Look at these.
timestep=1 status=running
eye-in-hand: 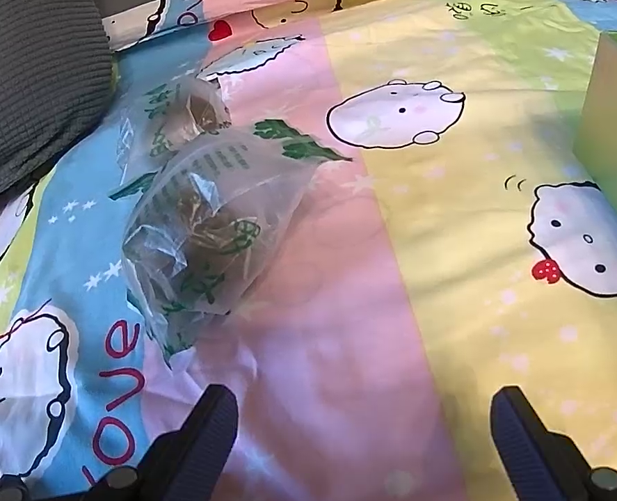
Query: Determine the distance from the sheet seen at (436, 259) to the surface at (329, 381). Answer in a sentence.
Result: The segment joining the sheet seen at (436, 259) and the surface at (329, 381) has a length of 68 mm.
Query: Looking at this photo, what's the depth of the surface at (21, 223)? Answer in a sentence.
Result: By my estimate, the surface at (21, 223) is 299 mm from the camera.
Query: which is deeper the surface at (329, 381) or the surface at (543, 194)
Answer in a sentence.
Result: Of the two, the surface at (329, 381) and the surface at (543, 194), the farther is the surface at (543, 194).
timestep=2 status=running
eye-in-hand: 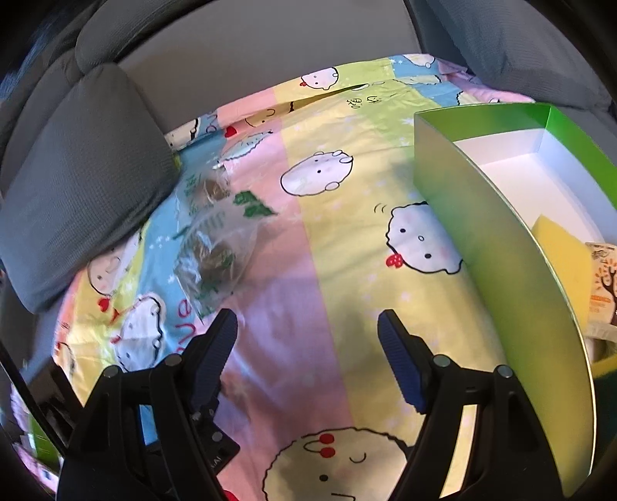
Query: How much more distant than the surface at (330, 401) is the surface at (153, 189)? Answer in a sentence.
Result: The camera's distance to the surface at (153, 189) is greater than its distance to the surface at (330, 401) by 186 mm.
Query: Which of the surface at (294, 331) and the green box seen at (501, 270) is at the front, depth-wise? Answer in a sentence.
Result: Measured from the camera, the closer of the surface at (294, 331) and the green box seen at (501, 270) is the green box seen at (501, 270).
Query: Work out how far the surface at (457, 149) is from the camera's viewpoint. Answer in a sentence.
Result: Measured from the camera, the surface at (457, 149) is 105 mm away.
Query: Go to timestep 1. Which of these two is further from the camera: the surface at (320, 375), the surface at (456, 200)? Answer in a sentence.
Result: Seen from the camera, of the surface at (320, 375) and the surface at (456, 200) the further one is the surface at (456, 200).
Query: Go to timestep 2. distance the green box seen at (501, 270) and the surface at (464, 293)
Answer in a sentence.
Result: The green box seen at (501, 270) and the surface at (464, 293) are 42 mm apart.
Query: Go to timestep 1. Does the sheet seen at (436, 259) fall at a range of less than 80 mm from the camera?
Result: No
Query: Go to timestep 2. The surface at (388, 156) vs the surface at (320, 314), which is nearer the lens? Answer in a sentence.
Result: Between the surface at (388, 156) and the surface at (320, 314), the lens is nearest to the surface at (320, 314).
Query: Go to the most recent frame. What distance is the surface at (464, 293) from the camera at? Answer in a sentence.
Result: The distance between the lens and the surface at (464, 293) is 136 mm.
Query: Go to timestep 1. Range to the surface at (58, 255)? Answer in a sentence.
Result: The range from the camera to the surface at (58, 255) is 250 mm.
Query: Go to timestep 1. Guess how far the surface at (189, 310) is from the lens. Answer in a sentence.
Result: The distance between the camera and the surface at (189, 310) comes out to 155 mm.
